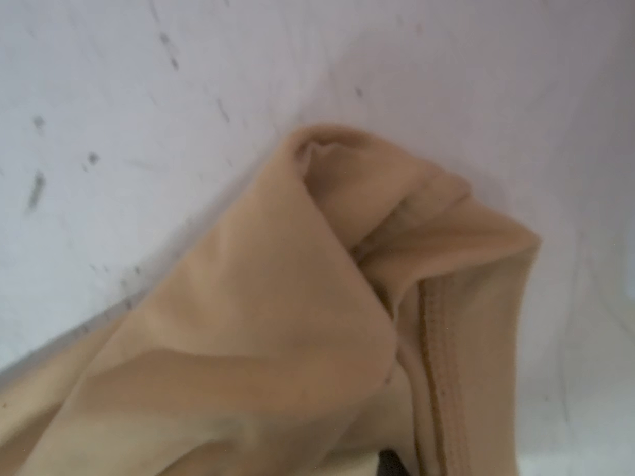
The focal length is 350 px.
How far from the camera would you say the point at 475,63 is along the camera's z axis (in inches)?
2.98

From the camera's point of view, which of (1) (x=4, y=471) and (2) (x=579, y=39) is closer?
(2) (x=579, y=39)

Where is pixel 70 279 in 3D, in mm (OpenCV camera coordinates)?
(-65, 11, 92)

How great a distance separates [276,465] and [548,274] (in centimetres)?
7.7

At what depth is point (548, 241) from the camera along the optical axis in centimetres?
7.9

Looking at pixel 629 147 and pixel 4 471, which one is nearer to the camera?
pixel 629 147

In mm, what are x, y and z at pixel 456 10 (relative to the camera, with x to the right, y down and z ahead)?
(28, -43, 75)

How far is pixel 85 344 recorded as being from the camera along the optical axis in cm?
9.1

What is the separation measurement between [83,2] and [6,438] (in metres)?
0.109

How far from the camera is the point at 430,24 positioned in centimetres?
7.5

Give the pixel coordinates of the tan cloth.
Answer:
(268,296)

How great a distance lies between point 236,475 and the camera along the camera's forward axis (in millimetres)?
78

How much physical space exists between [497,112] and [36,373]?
131 millimetres

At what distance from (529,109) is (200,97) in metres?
0.072

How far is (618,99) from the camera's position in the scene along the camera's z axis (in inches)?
2.90

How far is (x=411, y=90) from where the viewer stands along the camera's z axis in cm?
7.8

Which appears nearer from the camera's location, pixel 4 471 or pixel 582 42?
pixel 582 42

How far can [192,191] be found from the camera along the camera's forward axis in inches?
3.36
